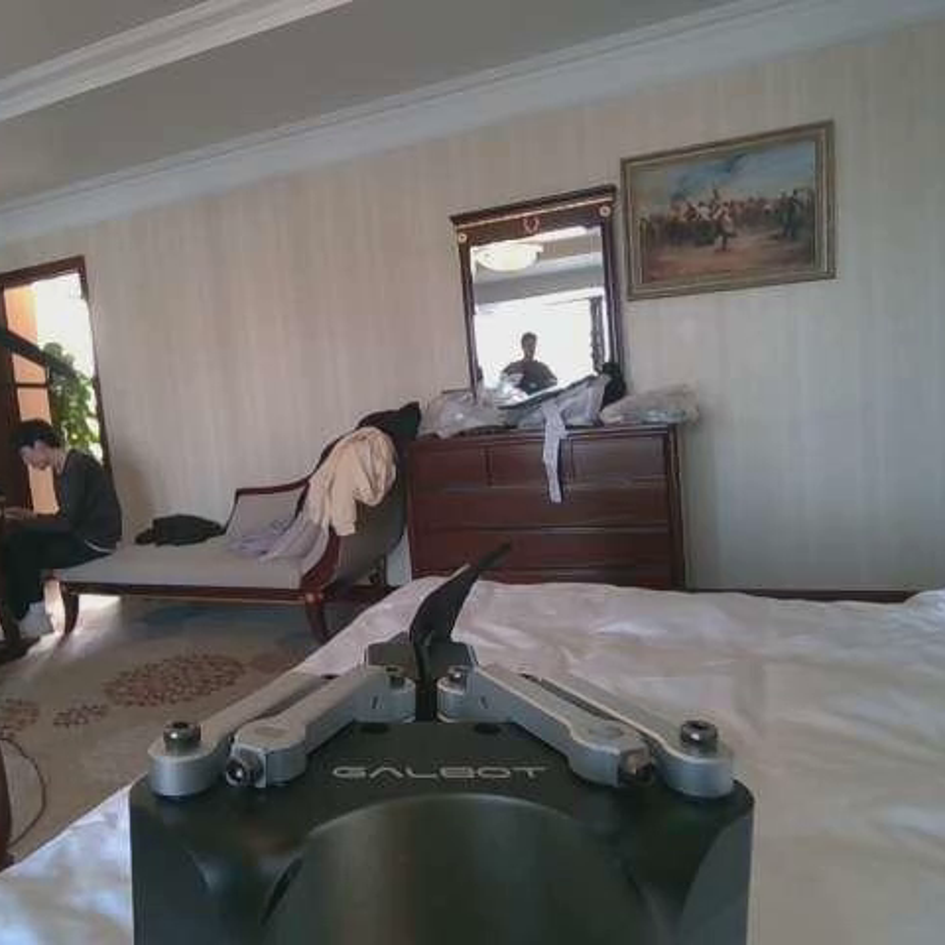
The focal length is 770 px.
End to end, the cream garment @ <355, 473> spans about 0.49 m.
